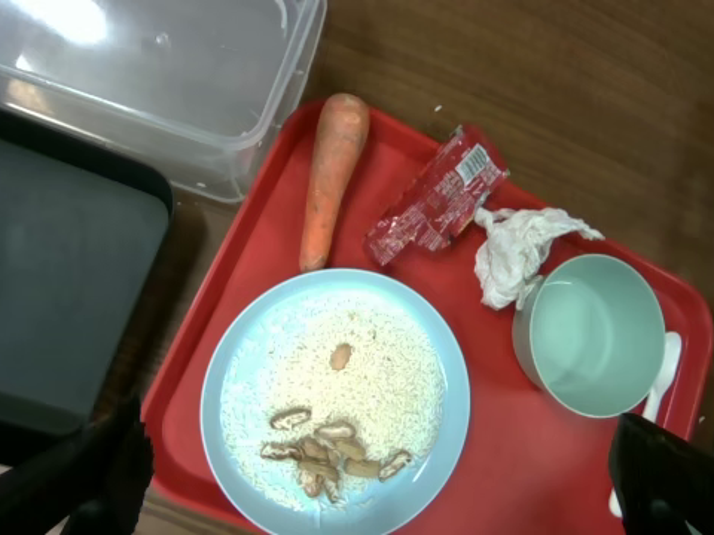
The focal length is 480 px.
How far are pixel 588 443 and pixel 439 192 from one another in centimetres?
24.0

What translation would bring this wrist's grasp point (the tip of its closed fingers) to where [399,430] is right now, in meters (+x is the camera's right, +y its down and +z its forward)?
(0.027, 0.084, 0.252)

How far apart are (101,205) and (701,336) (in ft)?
1.617

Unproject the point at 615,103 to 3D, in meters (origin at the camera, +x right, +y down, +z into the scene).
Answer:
(0.241, -0.153, 0.436)

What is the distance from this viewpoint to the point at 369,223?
1.205ft

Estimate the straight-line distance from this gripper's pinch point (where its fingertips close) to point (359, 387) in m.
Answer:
0.254

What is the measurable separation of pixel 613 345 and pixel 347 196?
25.1cm

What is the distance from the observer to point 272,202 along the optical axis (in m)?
0.353

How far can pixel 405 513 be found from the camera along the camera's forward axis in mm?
331

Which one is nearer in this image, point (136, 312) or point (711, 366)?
point (136, 312)

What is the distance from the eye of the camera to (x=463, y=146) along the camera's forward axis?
364 mm

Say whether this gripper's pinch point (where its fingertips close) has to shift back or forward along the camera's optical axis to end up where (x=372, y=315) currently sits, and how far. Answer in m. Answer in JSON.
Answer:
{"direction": "forward", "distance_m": 0.256}

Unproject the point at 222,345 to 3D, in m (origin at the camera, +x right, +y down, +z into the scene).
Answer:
(-0.088, 0.051, 0.320)

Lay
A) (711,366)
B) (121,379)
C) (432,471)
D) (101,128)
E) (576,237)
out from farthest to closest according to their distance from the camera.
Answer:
(711,366), (576,237), (432,471), (121,379), (101,128)

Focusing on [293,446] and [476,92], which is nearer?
[293,446]

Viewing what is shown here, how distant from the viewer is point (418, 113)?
0.393 meters

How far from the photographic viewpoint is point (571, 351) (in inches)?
15.36

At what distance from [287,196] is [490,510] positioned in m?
0.281

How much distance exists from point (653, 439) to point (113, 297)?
322mm

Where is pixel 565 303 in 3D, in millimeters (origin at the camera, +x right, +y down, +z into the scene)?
(174, 30, 393)

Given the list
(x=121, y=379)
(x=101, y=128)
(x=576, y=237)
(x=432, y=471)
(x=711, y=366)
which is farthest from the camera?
(x=711, y=366)

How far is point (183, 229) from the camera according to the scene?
342 millimetres

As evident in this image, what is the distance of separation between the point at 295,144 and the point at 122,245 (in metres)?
0.138

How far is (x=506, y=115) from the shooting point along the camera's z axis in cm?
41.0

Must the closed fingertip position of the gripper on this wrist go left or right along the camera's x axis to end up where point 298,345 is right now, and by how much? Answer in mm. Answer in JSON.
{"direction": "left", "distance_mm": 44}

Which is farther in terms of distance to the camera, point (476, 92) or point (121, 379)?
point (476, 92)

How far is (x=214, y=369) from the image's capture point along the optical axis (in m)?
0.319
